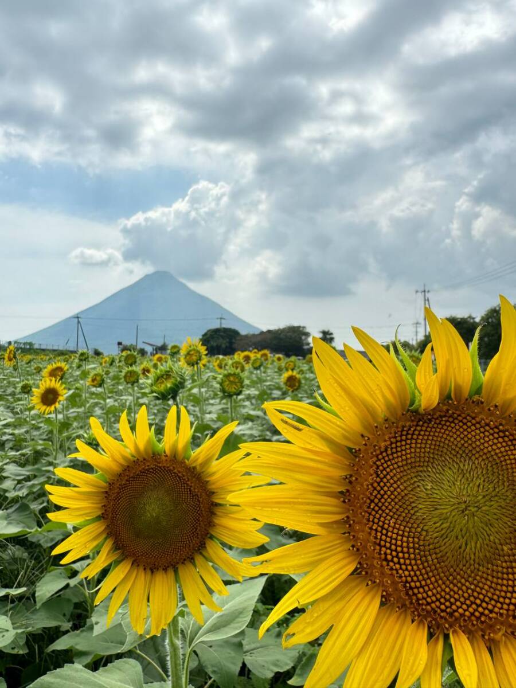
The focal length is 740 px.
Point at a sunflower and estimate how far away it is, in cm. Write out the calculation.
Location: (155, 517)
Endpoints: (124, 412), (200, 622)
Size in pixels = √((200 − 124)² + (622 − 412)²) = 223 px
Actual size ≈ 20.7 cm
Depth = focal length × actual size ÷ size in pixels = 740 × 20.7 ÷ 223 = 68.7 cm
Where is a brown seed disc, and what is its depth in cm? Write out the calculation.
Location: (157, 512)
Endpoints: (149, 458), (167, 567)
Size in pixels = √((167 − 149)² + (567 − 458)²) = 110 px
Actual size ≈ 10.1 cm
Depth = focal length × actual size ÷ size in pixels = 740 × 10.1 ÷ 110 = 67.9 cm
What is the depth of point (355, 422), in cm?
51.4
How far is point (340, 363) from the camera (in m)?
0.515
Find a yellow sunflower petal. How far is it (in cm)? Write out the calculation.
Location: (300, 554)
Endpoints: (245, 562), (350, 541)
Size in pixels = √((350 − 245)² + (562 − 541)²) = 107 px
Actual size ≈ 7.2 cm
Depth = focal length × actual size ÷ size in pixels = 740 × 7.2 ÷ 107 = 49.8 cm
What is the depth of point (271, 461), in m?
0.515
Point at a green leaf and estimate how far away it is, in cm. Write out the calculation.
Location: (230, 612)
Endpoints: (192, 647), (265, 575)
Size in pixels = √((265 − 192)² + (647 − 575)²) = 103 px
Actual size ≈ 9.4 cm
Depth = focal length × actual size ÷ size in pixels = 740 × 9.4 ÷ 103 = 67.5 cm
